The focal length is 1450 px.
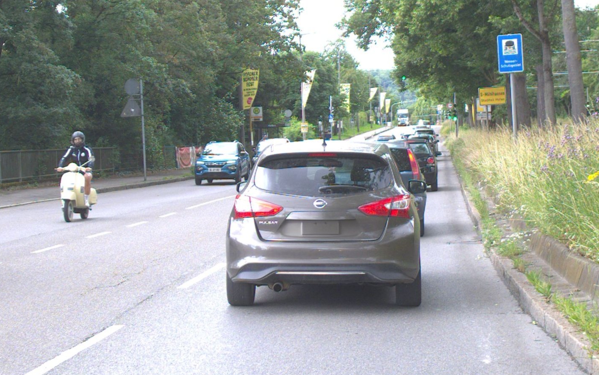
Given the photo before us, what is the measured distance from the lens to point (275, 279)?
12.4m

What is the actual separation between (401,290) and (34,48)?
1334 inches

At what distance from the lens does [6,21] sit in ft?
149

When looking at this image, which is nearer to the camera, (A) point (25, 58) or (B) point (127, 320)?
(B) point (127, 320)

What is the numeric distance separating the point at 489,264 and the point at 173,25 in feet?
141

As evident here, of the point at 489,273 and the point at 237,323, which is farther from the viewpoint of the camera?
the point at 489,273

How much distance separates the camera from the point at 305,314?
504 inches

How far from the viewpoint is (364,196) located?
12581 millimetres

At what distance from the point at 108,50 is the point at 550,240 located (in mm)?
38141

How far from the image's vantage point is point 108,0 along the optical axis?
51.6 m

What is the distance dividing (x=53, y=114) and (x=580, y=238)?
34.8 m

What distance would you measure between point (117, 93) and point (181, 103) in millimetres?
8287

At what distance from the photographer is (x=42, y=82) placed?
166 feet

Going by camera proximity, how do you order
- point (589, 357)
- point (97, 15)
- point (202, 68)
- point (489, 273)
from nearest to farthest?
point (589, 357) → point (489, 273) → point (97, 15) → point (202, 68)

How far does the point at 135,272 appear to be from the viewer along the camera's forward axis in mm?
16525

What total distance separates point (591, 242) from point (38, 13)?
35495 millimetres

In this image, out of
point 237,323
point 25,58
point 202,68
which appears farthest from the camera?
point 202,68

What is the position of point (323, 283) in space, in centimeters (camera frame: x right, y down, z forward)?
(20, 82, 1256)

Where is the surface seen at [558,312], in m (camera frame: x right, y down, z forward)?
(2.07, 0.99, 11.73)

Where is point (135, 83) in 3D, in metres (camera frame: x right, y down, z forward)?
(-5.90, -3.73, 52.17)

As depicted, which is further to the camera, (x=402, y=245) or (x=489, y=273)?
(x=489, y=273)

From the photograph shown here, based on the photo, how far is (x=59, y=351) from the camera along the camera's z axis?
10513 millimetres

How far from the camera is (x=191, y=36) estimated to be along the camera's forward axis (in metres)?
61.7
